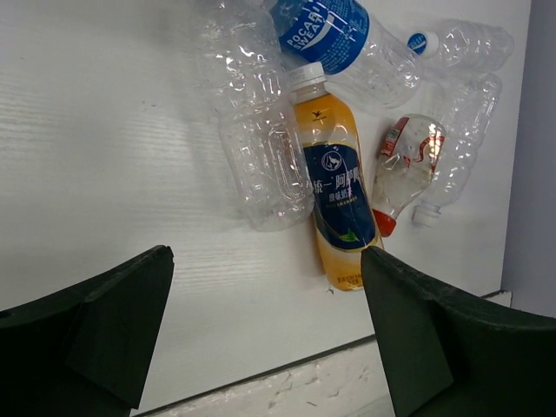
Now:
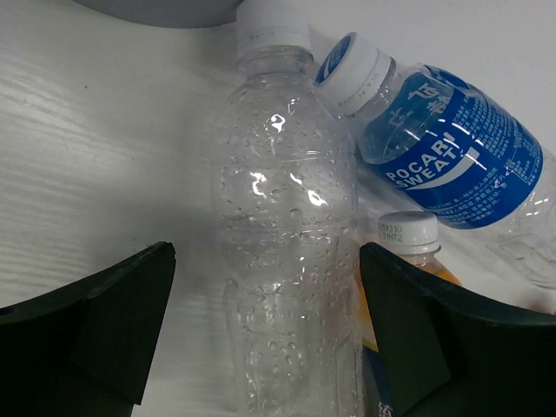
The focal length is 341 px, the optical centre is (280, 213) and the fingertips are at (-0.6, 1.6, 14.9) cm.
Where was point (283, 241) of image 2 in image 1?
[241, 83]
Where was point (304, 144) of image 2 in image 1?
[237, 20]
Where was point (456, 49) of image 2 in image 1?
out of view
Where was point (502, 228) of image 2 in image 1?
[356, 66]
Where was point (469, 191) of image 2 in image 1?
[334, 42]
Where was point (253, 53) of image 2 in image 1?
out of view
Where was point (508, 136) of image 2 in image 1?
[347, 5]
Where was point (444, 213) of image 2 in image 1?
[324, 62]
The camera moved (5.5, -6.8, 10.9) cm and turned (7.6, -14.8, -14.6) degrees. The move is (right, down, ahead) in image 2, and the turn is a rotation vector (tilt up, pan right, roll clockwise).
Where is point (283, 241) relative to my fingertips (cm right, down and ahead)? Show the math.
In image 1: (241, 83)
Lens distortion: small
With the camera's turn undone = (241, 83) rotated by (-7.6, 14.8, 14.6) degrees = (356, 136)
Parallax in y = 136 − 241 = -105 px
Pixels from centre = 136 − 213 = -77 px
Depth = (focal length × move down − pixels from centre × move ahead) ÷ parallax = (341 × (-6.8) − (-77) × 10.9) ÷ (-105) = (-2318.8 − (-839.3)) ÷ (-105) = -1479.5 ÷ (-105) = 14.1 cm
Right of the camera = (x − centre x) × depth ÷ focal length = (283 − 280) × 14.1 ÷ 341 = 0.1 cm
Down from the camera = (y − centre y) × depth ÷ focal length = (241 − 213) × 14.1 ÷ 341 = 1.2 cm
Offset = (right, down, depth) − fingertips = (0.1, 1.2, 14.1) − (-0.6, 1.6, 14.9) = (0.7, -0.4, -0.8) cm
Between the fingers? yes
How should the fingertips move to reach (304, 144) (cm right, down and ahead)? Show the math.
In image 1: (237, 20)
Lens distortion: small
With the camera's turn undone = (237, 20) rotated by (-7.6, 14.8, 14.6) degrees = (367, 79)
Parallax in y = 79 − 144 = -65 px
Pixels from centre = 79 − 213 = -134 px
Depth = (focal length × move down − pixels from centre × move ahead) ÷ parallax = (341 × (-6.8) − (-134) × 10.9) ÷ (-65) = (-2318.8 − (-1460.6)) ÷ (-65) = -858.2 ÷ (-65) = 13.2 cm
Right of the camera = (x − centre x) × depth ÷ focal length = (304 − 280) × 13.2 ÷ 341 = 0.9 cm
Down from the camera = (y − centre y) × depth ÷ focal length = (144 − 213) × 13.2 ÷ 341 = -2.7 cm
Offset = (right, down, depth) − fingertips = (0.9, -2.7, 13.2) − (-0.6, 1.6, 14.9) = (1.5, -4.3, -1.7) cm
Between the fingers? no
